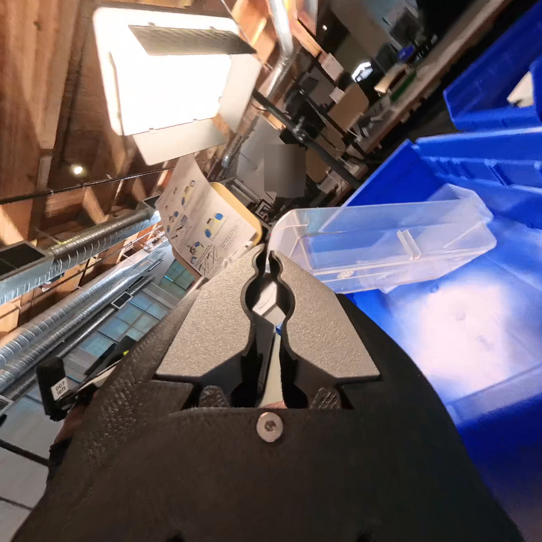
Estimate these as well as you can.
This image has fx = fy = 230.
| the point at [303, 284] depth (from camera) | 4 in |
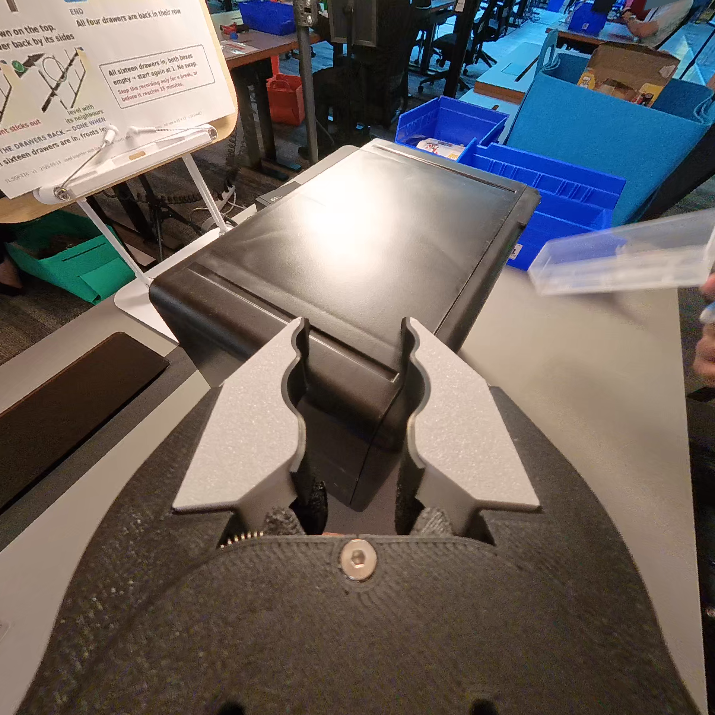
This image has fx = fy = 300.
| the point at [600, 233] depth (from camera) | 12 in |
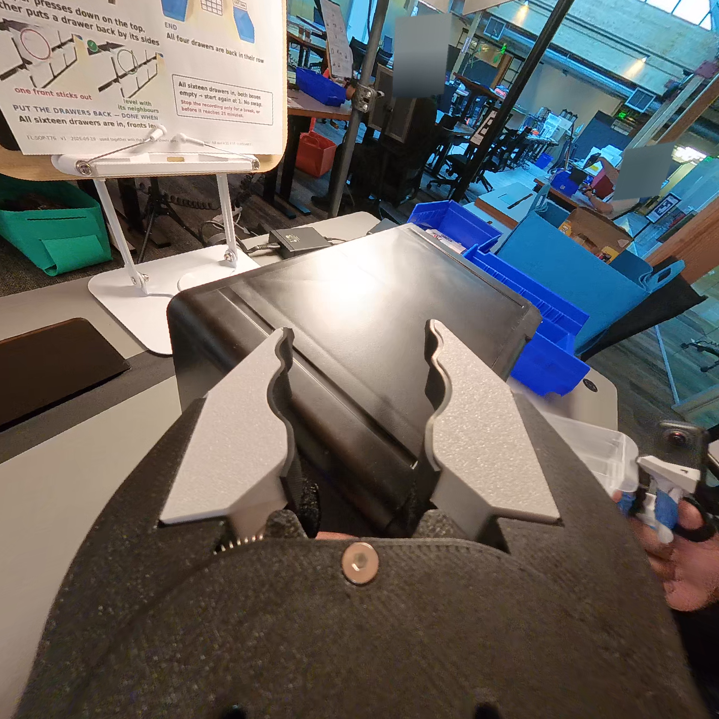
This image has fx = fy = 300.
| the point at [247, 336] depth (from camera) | 6 in |
